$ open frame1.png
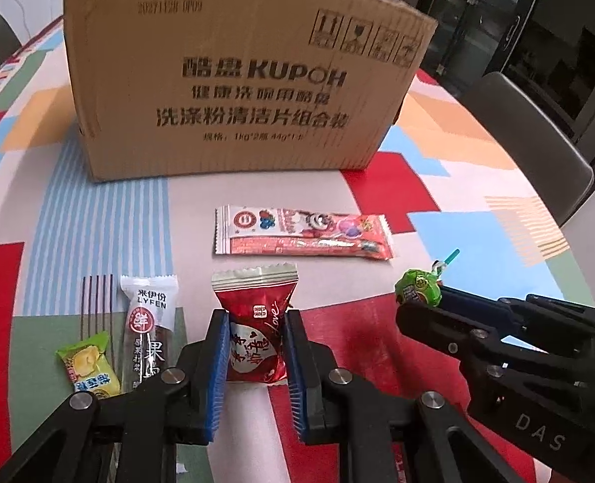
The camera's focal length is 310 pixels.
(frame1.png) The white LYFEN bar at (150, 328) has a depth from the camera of 131 mm.
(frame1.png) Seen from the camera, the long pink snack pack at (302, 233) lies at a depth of 198 mm.
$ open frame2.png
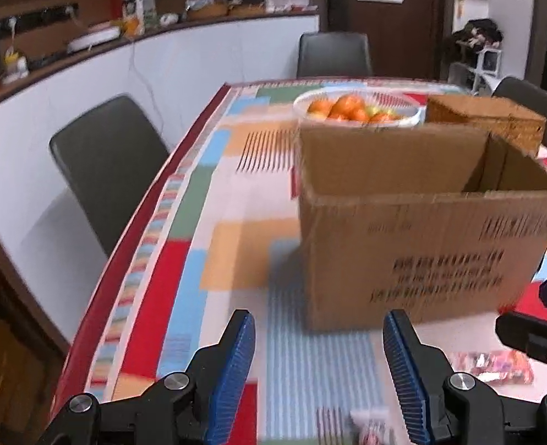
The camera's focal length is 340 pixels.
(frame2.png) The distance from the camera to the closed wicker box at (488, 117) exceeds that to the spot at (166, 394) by 445 mm.
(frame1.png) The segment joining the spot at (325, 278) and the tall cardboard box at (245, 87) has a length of 129 mm.
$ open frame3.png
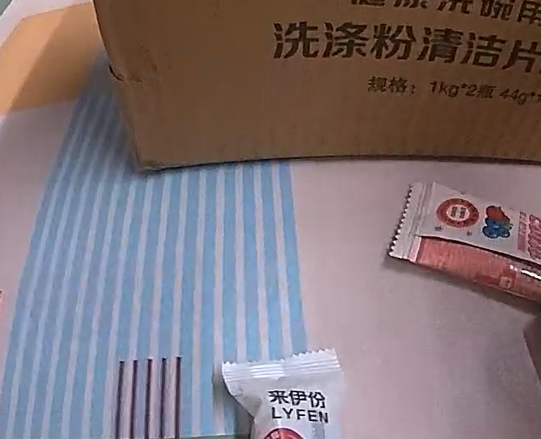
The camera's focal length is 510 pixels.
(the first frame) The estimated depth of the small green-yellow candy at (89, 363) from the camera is 112 mm.
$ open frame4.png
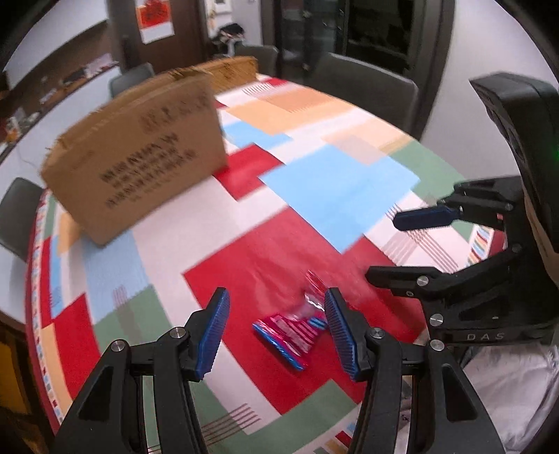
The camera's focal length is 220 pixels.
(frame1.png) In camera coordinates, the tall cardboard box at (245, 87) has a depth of 166 mm.
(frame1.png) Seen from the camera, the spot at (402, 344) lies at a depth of 182 mm.
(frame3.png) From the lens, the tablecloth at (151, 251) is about 168 mm away.
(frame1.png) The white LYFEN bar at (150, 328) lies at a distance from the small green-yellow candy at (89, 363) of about 37 mm.
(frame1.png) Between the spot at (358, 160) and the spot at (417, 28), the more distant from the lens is the spot at (358, 160).
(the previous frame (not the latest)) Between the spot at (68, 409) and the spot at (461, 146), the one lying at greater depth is the spot at (461, 146).
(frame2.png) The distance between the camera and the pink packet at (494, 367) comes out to 235 mm.
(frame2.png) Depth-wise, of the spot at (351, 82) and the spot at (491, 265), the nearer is the spot at (491, 265).
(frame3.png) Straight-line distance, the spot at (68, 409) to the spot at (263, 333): 63 mm.
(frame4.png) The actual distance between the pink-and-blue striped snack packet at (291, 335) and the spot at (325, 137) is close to 332 mm.
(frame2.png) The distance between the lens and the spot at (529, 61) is 1387 mm.
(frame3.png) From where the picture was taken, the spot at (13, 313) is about 156 mm away.
